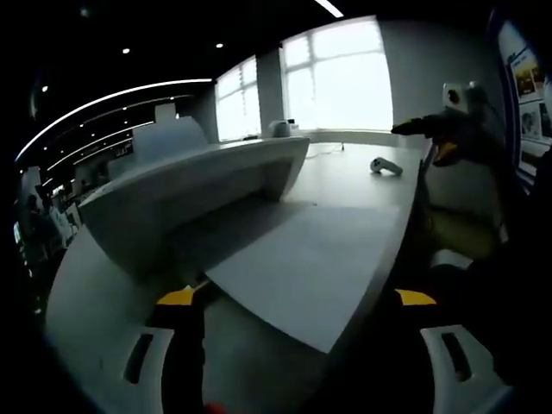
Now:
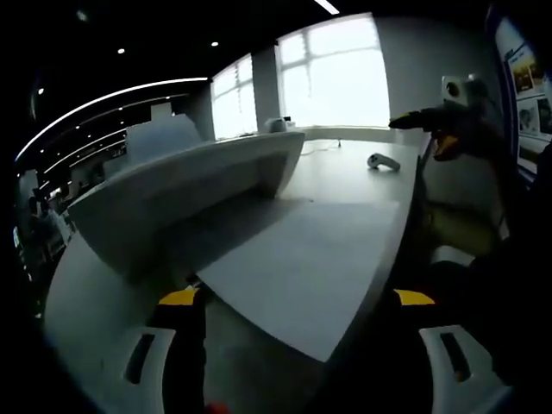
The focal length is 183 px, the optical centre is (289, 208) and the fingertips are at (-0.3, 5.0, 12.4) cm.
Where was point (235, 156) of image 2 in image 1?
[242, 161]
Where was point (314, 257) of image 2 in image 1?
[317, 258]
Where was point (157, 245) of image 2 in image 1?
[165, 245]
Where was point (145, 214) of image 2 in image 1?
[151, 216]
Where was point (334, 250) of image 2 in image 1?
[336, 252]
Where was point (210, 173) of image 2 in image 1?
[218, 177]
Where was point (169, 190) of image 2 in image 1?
[179, 193]
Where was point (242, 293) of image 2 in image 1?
[250, 292]
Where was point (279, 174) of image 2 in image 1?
[285, 179]
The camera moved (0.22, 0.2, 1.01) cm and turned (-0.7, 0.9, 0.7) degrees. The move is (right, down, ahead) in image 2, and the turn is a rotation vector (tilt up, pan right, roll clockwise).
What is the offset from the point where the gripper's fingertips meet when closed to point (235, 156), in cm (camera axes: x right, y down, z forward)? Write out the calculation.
Match in image 1: (242, 161)
Lens distortion: small
Without the rotation = (242, 161) rotated by (0.7, -0.9, -0.7) degrees = (238, 159)
Parallax in x = 238 − 235 = 3 px, too small to triangulate
Depth ≈ 23.1 cm
Right of the camera ≈ -7.3 cm
Down from the camera ≈ -7.0 cm
Offset = (right, down, depth) − fingertips = (-7.3, -7.0, 23.1) − (-0.3, 5.0, 12.4) = (-7.0, -12.0, 10.7) cm
Is that point where the fingertips would close? no
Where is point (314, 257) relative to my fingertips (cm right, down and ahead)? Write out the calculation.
Match in image 1: (317, 258)
Lens distortion: small
Without the rotation = (317, 258) rotated by (0.7, -0.9, -0.7) degrees = (315, 255)
Parallax in y = 255 − 257 = -2 px, too small to triangulate
Depth ≈ 16.5 cm
Right of the camera = (x − centre x) × depth ÷ focal length = (314 − 289) × 16.5 ÷ 183 = 2.3 cm
Down from the camera = (y − centre y) × depth ÷ focal length = (257 − 208) × 16.5 ÷ 183 = 4.4 cm
Offset = (right, down, depth) − fingertips = (2.3, 4.4, 16.5) − (-0.3, 5.0, 12.4) = (2.6, -0.6, 4.1) cm
Is that point where the fingertips would close? no
